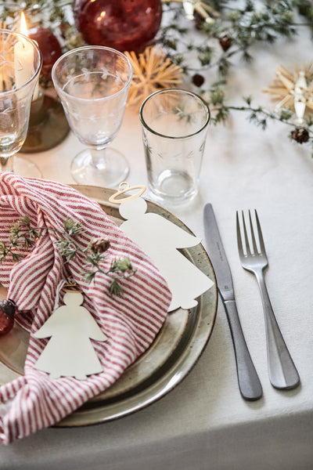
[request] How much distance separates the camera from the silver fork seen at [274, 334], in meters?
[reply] Looks like 0.782 meters.
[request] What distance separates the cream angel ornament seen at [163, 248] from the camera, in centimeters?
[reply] About 80.3 centimeters.
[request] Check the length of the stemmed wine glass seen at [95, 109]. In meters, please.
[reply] 0.154 meters, roughly.
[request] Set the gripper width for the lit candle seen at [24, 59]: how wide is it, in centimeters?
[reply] Roughly 2.0 centimeters.
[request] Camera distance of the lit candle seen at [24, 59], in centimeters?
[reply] It's roughly 86.3 centimeters from the lens.
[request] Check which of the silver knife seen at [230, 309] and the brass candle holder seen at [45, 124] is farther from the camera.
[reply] The brass candle holder.
